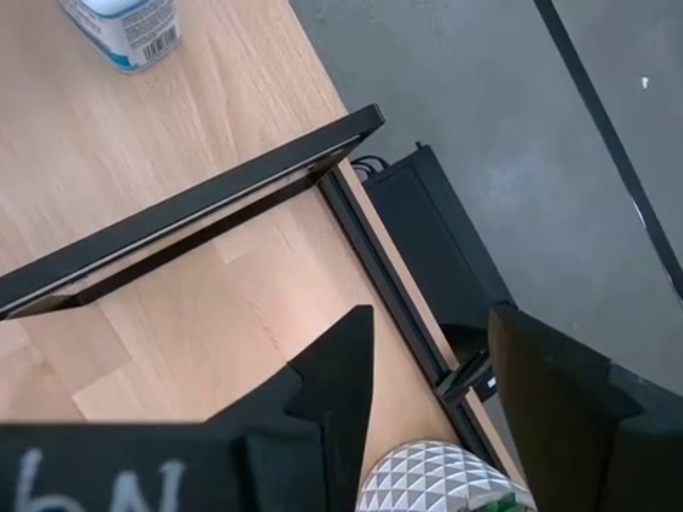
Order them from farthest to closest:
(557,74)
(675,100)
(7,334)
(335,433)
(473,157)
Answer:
(675,100)
(557,74)
(473,157)
(7,334)
(335,433)

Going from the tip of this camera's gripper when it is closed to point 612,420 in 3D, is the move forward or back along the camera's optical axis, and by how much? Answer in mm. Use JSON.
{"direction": "back", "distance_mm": 49}

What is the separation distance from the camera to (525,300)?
1373mm

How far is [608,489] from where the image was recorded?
0.06 metres

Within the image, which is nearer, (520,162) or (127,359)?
(127,359)

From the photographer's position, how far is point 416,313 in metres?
0.41

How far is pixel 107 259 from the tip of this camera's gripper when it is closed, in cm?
15.5

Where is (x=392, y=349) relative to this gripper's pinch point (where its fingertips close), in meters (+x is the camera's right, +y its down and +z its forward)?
(0.025, 0.065, 0.304)

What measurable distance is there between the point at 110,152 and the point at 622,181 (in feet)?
5.51

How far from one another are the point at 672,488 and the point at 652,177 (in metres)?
1.86

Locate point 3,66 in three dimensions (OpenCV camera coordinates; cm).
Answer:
(-15.0, -8.5, 21.9)

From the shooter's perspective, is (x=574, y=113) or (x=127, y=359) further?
(x=574, y=113)

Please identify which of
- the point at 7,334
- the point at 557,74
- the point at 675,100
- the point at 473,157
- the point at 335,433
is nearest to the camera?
the point at 335,433

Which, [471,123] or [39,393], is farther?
[471,123]

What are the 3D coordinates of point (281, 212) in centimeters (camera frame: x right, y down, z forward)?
(-5.0, -3.7, 39.7)

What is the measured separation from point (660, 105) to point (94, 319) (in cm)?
190.6

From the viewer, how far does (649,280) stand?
150.4 cm

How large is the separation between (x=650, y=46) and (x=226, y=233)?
1865mm

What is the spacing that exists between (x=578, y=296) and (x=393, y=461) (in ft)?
4.13

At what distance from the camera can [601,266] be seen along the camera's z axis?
1454 mm

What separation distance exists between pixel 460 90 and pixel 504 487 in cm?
127.1

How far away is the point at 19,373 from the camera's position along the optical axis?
34.3 cm

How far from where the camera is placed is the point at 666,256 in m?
1.53

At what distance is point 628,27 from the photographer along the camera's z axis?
1554 millimetres

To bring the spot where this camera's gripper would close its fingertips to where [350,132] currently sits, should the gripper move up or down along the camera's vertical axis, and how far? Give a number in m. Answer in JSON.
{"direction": "up", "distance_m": 0.080}

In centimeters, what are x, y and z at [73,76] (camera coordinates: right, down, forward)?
(-12.4, -8.4, 22.6)

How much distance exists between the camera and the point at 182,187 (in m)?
0.23
